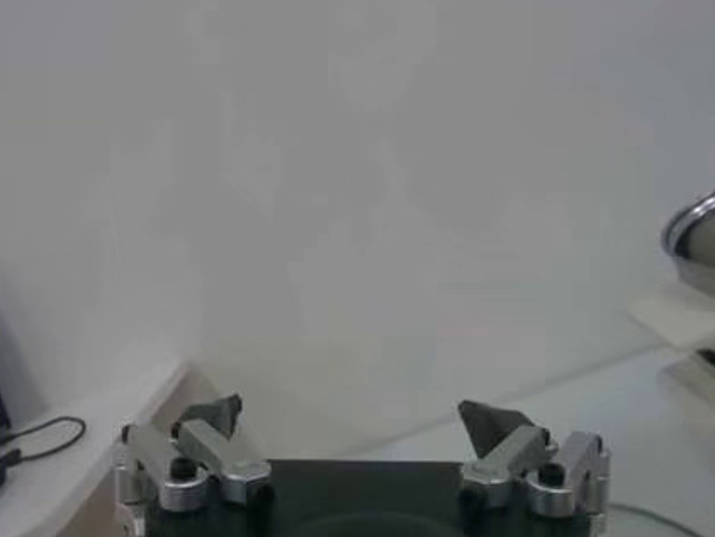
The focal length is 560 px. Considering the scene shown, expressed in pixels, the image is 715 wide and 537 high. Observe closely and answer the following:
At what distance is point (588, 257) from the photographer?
67.2 centimetres

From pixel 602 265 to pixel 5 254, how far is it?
2.487 feet

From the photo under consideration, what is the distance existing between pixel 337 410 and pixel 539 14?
1.729ft

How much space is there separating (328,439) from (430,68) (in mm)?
480

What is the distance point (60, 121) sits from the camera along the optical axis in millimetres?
677

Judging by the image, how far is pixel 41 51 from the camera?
0.659m

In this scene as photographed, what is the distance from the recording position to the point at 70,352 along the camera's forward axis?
740 millimetres

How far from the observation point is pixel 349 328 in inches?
27.92

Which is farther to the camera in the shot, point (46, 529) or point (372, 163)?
point (372, 163)

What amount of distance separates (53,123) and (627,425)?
2.434ft

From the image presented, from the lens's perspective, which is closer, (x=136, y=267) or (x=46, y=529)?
(x=46, y=529)

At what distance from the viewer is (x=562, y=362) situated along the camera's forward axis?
69.9cm

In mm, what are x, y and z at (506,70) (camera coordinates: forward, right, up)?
(632, 166, 221)

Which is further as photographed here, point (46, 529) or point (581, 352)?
point (581, 352)

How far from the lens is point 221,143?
67.1 cm

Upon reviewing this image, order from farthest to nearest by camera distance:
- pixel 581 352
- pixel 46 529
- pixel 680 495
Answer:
pixel 581 352 → pixel 680 495 → pixel 46 529

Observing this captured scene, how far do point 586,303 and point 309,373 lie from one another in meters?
0.352

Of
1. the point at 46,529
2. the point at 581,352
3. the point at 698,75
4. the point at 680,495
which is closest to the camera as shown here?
the point at 46,529

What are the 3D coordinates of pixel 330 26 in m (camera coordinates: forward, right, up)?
(0.634, -0.032, 0.275)

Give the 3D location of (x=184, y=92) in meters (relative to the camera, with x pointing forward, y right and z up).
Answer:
(0.660, -0.209, 0.210)

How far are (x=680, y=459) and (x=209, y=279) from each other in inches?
21.24

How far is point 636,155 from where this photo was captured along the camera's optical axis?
644 millimetres

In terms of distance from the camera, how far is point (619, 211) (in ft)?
2.159
